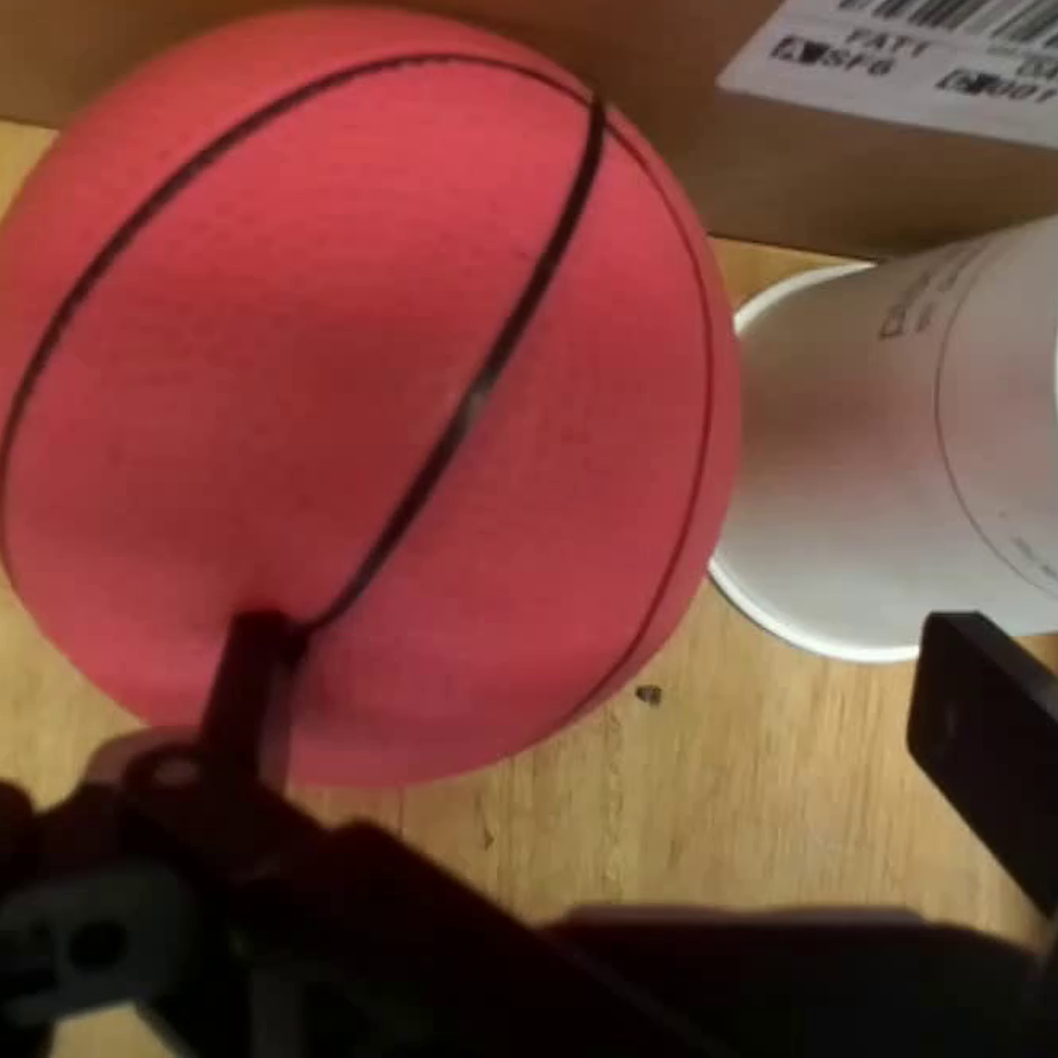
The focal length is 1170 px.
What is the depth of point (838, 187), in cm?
21.7
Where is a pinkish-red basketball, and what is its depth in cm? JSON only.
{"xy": [352, 371], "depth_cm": 14.0}
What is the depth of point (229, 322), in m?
0.140
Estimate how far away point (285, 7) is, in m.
0.175
